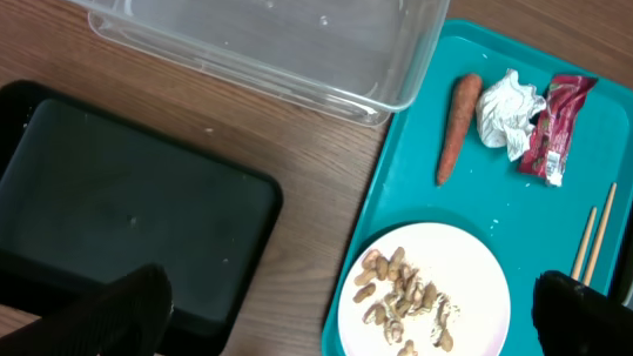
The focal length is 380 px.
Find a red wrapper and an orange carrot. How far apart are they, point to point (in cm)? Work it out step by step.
Red wrapper: pixel (544, 160), depth ≈ 42.1 cm
Orange carrot: pixel (467, 88), depth ≈ 40.9 cm
Difference in the image plane ≈ 11.7 cm
Depth difference = 42.1 - 40.9 = 1.2 cm
Distance = √(difference in the image plane² + depth difference²) = √(11.7² + 1.2²) = 11.8 cm
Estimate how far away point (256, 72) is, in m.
0.390
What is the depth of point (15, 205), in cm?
36.2
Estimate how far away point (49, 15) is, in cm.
37.7
